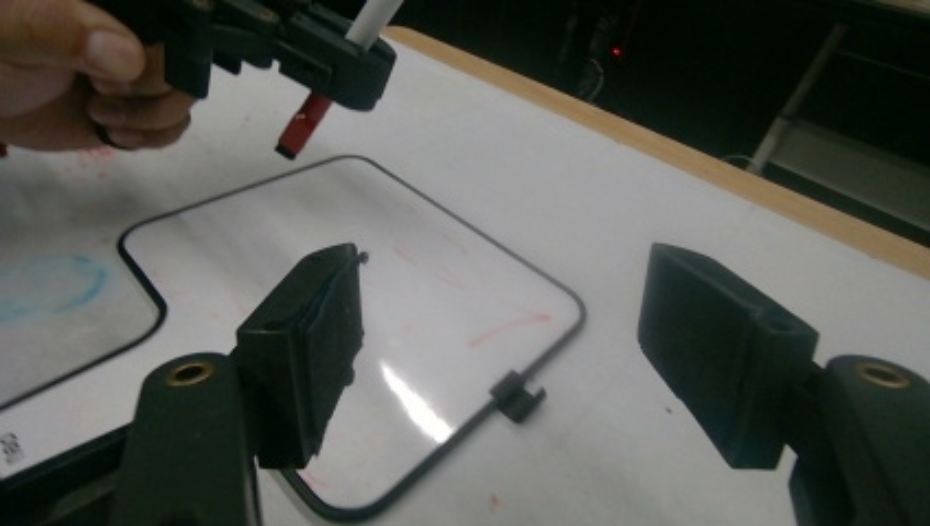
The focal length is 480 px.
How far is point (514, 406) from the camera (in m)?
0.200
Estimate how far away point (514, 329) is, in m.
0.231
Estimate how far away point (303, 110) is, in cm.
20.4
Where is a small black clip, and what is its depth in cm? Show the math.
Position in the image: (514, 397)
Endpoints: (501, 380), (532, 411)
Apparent span = √((532 − 501)² + (411 − 380)²) = 44 px
True span ≈ 1.8 cm
Depth = focal length × true span / apparent span = 480 × 1.8 / 44 = 19.6 cm
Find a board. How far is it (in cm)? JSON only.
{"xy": [428, 294], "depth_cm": 24.2}
